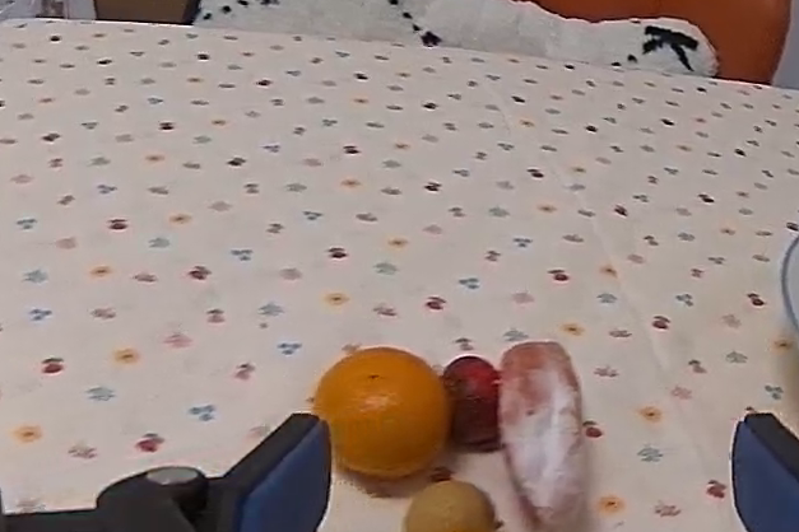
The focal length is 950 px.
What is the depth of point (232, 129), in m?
0.441
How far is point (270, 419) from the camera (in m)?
0.285
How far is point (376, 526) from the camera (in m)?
0.259
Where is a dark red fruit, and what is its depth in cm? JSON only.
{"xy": [473, 399], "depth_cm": 28.5}
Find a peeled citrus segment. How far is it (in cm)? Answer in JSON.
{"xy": [547, 453], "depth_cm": 25.8}
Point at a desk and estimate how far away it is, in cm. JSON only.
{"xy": [241, 173], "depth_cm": 40.7}
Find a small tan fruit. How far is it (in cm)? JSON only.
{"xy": [447, 511], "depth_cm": 24.1}
